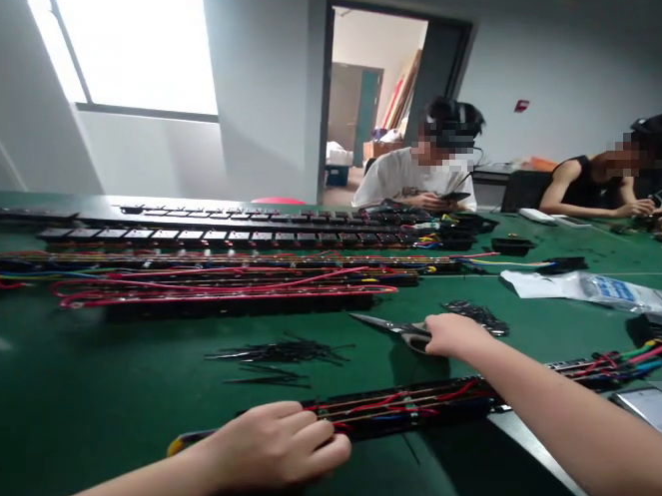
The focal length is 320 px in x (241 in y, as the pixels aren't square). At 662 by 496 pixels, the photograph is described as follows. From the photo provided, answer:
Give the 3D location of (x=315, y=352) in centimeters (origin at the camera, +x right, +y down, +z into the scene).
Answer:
(-2.1, 20.0, 44.4)

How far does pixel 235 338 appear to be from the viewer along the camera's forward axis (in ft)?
1.570

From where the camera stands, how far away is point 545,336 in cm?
50.3

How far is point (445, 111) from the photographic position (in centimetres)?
112.2

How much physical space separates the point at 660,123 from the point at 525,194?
2.345 feet

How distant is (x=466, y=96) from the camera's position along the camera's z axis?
9.940ft

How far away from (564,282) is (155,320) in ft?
2.702

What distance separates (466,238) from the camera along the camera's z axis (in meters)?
0.896

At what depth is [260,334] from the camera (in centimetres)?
48.9

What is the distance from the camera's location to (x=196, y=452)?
0.231 m

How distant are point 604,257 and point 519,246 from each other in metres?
0.263

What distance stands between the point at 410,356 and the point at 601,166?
172.0 centimetres

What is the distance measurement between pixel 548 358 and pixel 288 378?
0.396 meters

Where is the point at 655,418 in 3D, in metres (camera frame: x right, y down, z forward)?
(0.388, 0.271, 0.320)

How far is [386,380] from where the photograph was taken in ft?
1.268

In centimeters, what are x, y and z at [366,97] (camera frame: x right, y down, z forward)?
(76.6, -402.7, 690.1)

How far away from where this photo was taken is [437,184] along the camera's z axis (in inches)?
55.72

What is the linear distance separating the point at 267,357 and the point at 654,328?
631 millimetres
